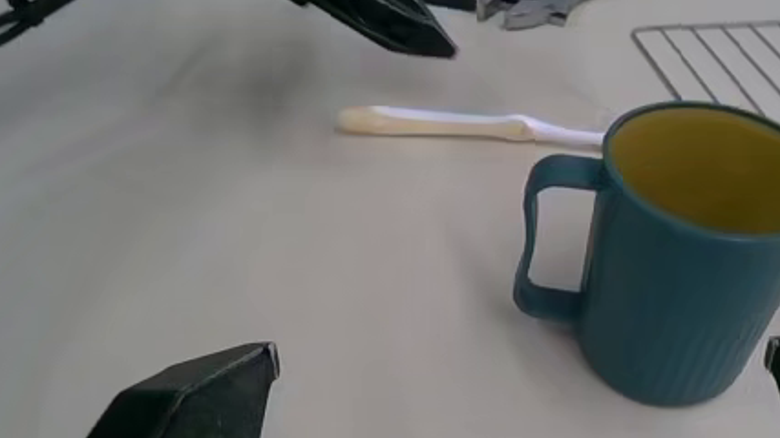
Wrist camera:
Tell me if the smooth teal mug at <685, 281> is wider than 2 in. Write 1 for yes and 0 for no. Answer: 1
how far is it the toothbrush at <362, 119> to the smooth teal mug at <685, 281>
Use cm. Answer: about 23.9 cm
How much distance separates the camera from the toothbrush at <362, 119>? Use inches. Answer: about 16.2 in
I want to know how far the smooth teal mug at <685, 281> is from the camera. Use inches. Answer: about 9.6 in
